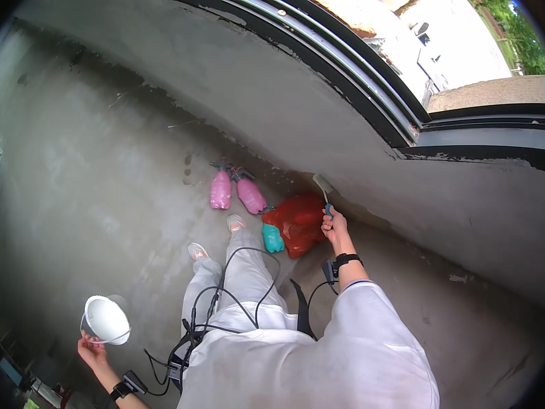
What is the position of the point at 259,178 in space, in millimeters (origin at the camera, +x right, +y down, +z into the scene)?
(-84, -172, 1355)

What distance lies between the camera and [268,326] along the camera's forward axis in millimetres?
441

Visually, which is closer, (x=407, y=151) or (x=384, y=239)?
(x=407, y=151)

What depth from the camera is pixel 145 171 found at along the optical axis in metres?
1.215

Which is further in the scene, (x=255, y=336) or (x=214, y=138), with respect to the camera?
(x=214, y=138)

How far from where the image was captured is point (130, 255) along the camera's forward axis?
4.224ft

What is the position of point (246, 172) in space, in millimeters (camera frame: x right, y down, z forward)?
(-158, -194, 1237)

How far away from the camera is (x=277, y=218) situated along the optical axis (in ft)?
4.454

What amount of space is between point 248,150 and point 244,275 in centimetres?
87.4

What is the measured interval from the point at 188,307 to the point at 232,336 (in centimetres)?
56.2

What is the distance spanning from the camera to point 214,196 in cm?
120.1

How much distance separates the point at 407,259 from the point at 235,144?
1169mm

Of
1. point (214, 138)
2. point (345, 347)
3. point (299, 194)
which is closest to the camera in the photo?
point (345, 347)

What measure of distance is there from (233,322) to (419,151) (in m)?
0.542

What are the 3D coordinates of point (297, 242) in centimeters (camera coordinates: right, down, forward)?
(16.7, 25.0, 137.0)

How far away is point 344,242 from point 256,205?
755 mm

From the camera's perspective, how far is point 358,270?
1.600ft

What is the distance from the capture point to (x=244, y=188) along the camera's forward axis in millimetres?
1247

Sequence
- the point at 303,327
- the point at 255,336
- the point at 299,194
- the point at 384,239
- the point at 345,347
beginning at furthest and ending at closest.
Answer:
the point at 299,194 > the point at 384,239 > the point at 303,327 > the point at 255,336 > the point at 345,347

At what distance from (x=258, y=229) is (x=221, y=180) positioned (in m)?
0.397

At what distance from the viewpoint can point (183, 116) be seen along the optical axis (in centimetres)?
122.1

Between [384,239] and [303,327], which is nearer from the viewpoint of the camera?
[303,327]

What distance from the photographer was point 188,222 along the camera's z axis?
133.0 cm
